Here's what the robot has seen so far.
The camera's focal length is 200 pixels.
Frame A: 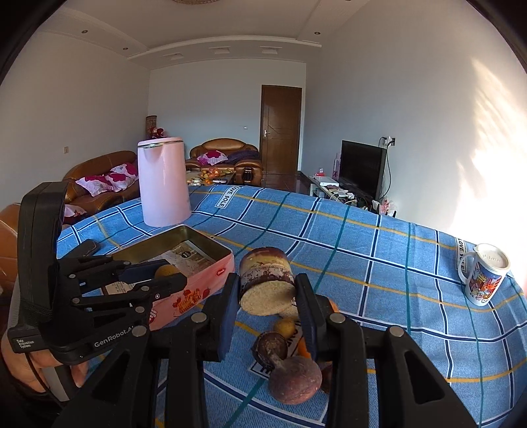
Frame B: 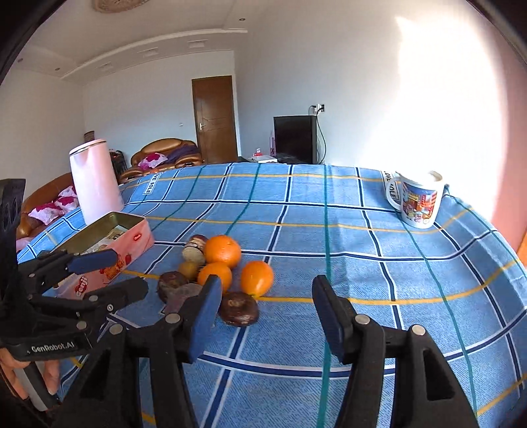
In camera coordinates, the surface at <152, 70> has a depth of 2.74 m.
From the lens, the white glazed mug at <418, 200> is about 0.27 m away.
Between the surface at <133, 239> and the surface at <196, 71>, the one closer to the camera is the surface at <133, 239>.
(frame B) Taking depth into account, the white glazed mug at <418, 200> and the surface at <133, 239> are 0.47 m apart.
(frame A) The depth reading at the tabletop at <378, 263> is 0.34 m.
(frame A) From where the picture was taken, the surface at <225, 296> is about 0.09 m away.
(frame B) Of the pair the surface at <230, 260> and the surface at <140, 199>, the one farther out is the surface at <140, 199>.
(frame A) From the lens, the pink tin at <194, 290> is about 0.24 m away.
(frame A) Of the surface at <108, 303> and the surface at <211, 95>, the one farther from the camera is the surface at <211, 95>.
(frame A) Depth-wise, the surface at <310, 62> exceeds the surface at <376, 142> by 1.52 m.
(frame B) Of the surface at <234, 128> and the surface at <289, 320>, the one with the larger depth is the surface at <234, 128>.
